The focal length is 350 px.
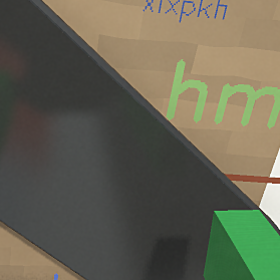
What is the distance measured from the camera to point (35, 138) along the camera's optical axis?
11.1 centimetres

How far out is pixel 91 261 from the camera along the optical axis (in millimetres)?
137

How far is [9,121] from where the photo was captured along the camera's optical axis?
0.350 feet

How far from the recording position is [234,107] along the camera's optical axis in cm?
12.9

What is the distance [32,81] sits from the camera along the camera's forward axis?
10.3 cm

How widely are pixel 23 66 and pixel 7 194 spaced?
0.05 m

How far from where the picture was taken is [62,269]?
0.15m

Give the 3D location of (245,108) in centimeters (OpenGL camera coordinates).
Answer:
(3.6, 1.1, -13.0)

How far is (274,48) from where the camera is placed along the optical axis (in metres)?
0.12

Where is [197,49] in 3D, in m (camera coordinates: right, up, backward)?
(0.018, 0.029, -0.118)

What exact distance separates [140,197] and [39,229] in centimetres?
3.9

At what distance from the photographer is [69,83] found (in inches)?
4.15

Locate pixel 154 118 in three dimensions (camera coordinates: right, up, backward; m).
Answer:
(0.004, 0.007, -0.116)

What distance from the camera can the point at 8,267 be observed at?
0.14 metres
